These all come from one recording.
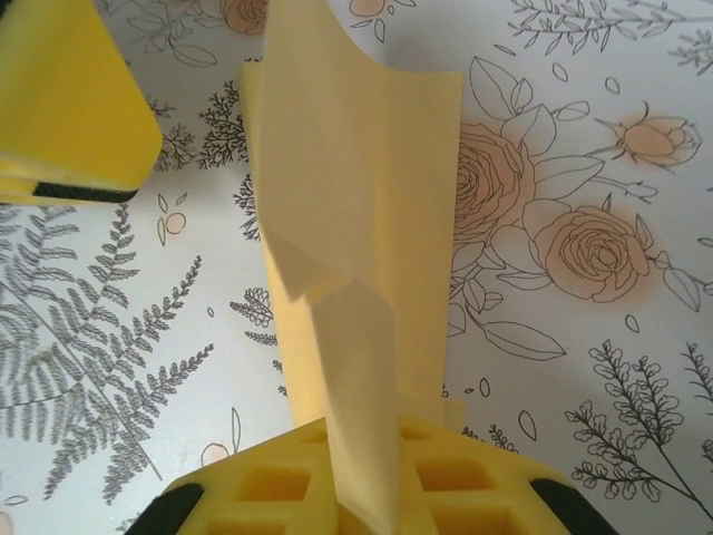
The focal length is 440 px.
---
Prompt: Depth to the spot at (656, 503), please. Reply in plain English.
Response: Roughly 0.097 meters.

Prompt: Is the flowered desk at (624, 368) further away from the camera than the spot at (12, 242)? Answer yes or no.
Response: No.

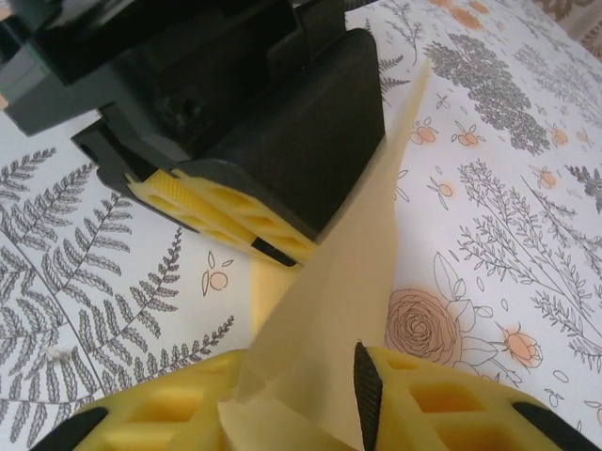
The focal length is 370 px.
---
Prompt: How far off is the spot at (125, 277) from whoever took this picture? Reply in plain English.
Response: The spot at (125, 277) sits about 0.137 meters away.

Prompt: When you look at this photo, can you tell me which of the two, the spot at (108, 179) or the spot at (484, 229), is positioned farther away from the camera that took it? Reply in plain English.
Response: The spot at (484, 229) is farther.

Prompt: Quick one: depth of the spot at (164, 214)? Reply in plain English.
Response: 0.118 meters or so.

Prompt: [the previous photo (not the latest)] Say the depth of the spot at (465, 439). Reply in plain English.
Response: Close to 0.075 meters.

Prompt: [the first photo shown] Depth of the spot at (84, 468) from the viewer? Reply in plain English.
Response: 0.122 meters from the camera.

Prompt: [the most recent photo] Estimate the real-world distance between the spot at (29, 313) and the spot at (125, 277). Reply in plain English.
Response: Around 0.031 meters.

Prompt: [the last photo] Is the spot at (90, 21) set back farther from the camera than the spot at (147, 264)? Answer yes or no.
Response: No.

